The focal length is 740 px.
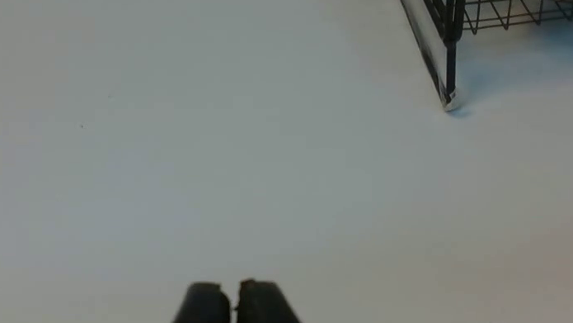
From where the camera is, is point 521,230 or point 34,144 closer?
point 521,230

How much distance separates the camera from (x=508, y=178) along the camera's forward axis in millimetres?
327

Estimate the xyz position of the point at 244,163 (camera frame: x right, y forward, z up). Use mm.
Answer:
(-20, 345, -1)

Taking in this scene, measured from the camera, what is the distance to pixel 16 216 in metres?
0.331

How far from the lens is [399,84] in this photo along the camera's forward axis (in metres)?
0.379

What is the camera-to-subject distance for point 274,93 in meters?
0.381

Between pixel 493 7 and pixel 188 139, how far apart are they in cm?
18.1

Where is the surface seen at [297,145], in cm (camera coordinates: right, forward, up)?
(0.5, 35.1, 0.7)

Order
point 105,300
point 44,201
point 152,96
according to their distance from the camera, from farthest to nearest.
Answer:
point 152,96 → point 44,201 → point 105,300

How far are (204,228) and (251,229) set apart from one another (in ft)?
0.067

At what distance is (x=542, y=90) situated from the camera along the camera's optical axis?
36.8 cm

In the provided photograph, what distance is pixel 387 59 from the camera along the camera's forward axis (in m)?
0.395

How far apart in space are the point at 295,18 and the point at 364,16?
3.9 cm

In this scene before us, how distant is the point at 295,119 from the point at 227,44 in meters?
0.078

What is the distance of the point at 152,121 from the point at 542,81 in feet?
0.626

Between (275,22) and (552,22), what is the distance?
0.147 meters

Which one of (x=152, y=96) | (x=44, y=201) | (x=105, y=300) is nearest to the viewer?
(x=105, y=300)

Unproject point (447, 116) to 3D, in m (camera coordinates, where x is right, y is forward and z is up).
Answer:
(0.075, 0.359, 0.021)

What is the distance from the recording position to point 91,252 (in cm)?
31.2

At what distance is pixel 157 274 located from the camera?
301 millimetres

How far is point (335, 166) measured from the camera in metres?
0.340

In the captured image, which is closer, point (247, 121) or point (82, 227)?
point (82, 227)

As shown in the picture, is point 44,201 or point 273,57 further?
point 273,57
